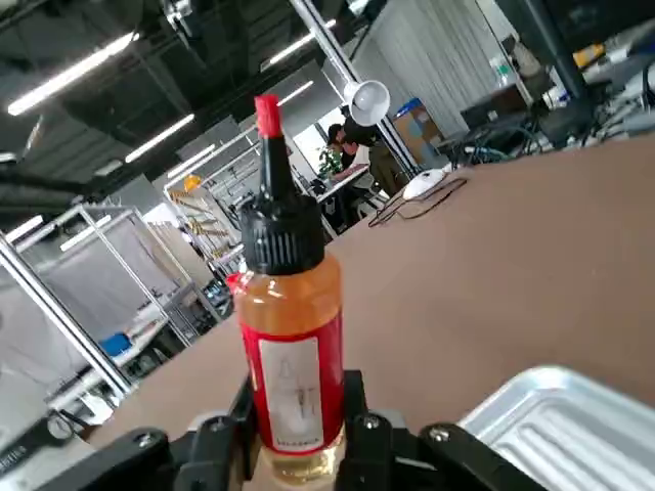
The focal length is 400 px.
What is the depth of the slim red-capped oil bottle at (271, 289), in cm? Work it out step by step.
True size ~ 2.9 cm
Endpoints: (233, 291), (340, 288)
Size in pixels = sqrt((340 - 233)**2 + (291 - 288)**2) = 107 px
Depth = focal length * true size / size in pixels = 400 * 2.9 / 107 = 10.8 cm
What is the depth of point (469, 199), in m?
0.79
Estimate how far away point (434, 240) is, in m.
0.69
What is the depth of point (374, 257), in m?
0.83
